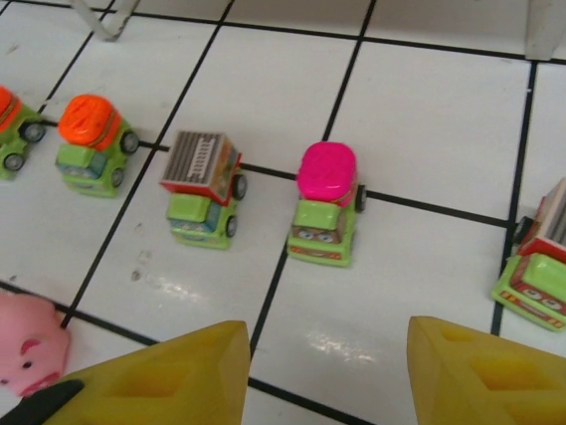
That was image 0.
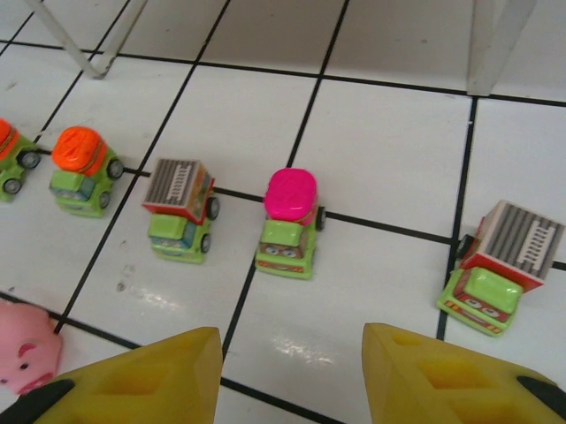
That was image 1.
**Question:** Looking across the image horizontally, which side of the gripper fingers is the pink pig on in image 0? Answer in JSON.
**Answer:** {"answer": "left"}

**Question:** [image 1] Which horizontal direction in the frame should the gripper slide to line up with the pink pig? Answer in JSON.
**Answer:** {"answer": "left"}

